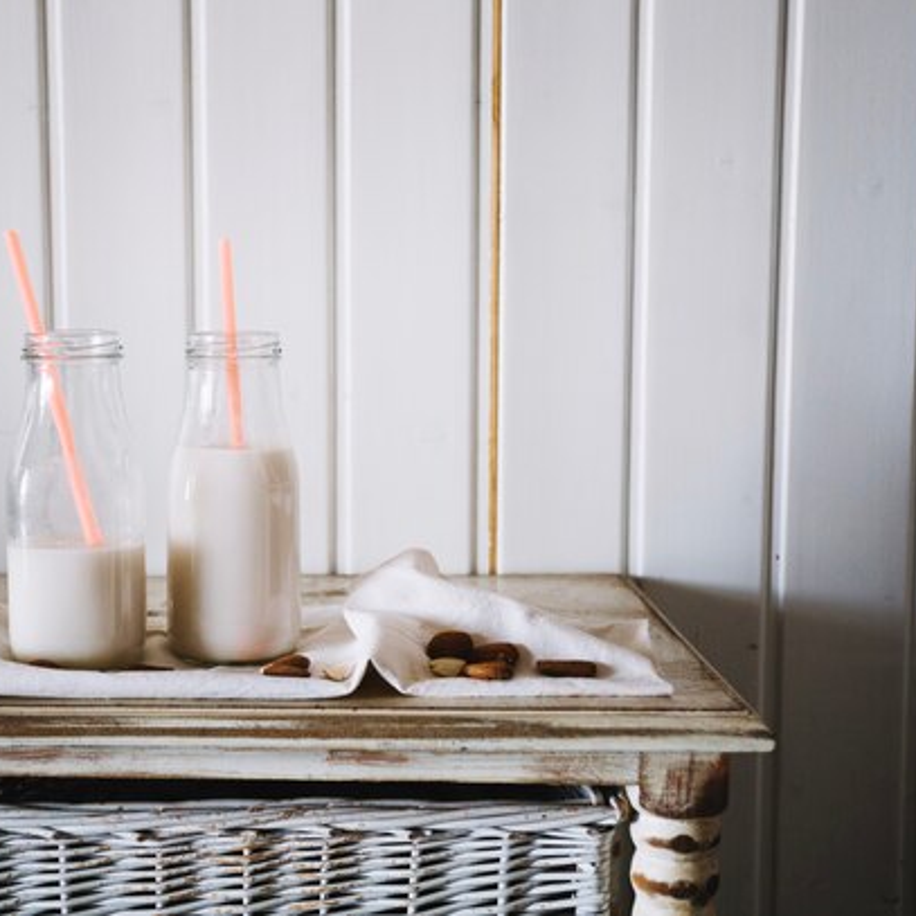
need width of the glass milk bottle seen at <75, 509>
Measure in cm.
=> 5.9 cm
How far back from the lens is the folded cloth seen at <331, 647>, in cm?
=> 86.5 cm
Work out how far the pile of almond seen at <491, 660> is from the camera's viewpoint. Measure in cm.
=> 83.8 cm
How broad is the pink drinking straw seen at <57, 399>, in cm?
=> 0.5 cm
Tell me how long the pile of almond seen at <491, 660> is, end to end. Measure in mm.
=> 77 mm
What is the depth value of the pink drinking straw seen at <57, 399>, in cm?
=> 82.6 cm
